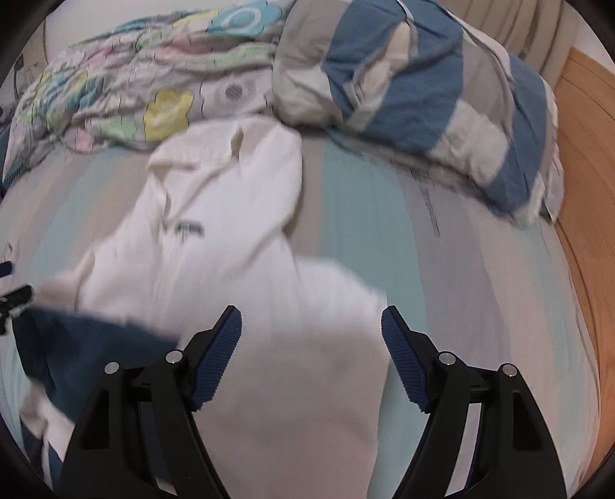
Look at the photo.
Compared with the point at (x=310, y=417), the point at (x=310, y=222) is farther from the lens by 6.2 in.
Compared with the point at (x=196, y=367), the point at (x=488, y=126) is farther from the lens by 9.2 in.
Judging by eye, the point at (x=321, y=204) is 14.3 in from the camera.
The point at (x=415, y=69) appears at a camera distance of 11.2 in.
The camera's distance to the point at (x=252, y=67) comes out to 12.9 in.
